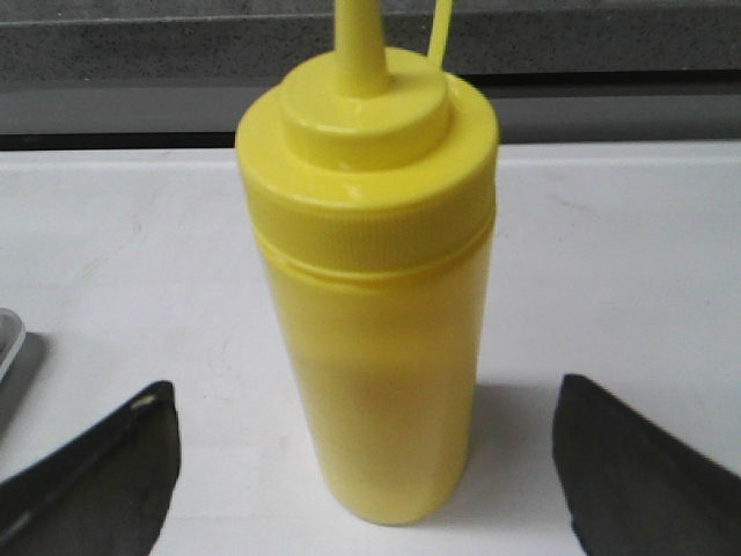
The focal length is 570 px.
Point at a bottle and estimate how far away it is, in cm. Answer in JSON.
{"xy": [366, 155], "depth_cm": 11.3}
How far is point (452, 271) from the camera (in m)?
0.129
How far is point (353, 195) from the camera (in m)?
0.112
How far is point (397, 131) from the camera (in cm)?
11.1
